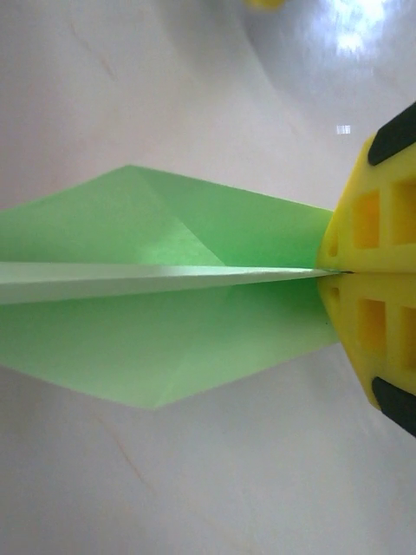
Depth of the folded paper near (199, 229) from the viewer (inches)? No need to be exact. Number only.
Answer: 3
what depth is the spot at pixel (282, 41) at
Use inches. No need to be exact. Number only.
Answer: 7
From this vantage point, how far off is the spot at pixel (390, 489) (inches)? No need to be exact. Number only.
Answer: 4
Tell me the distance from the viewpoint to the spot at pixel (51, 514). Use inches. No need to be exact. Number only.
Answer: 4
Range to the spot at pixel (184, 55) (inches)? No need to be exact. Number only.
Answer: 7
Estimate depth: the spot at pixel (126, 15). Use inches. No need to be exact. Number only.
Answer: 7
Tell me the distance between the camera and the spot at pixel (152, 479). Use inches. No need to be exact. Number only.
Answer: 4
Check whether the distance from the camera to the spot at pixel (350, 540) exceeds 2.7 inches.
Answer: Yes.
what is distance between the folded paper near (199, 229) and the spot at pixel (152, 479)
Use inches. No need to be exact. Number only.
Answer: 3
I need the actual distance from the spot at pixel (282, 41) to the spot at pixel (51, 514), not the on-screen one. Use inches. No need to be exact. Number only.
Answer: 9
